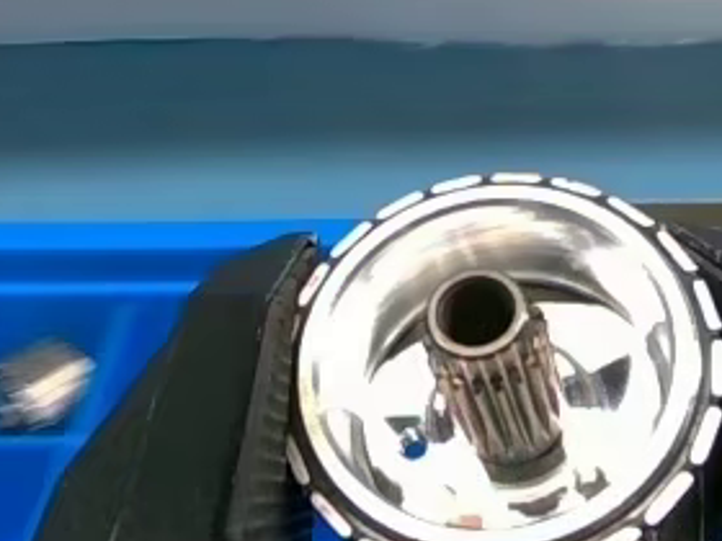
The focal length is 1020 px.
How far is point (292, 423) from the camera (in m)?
0.080
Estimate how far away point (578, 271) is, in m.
0.089
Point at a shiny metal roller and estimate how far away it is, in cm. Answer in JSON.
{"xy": [504, 413], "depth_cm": 7.7}
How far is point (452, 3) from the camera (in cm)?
55.0
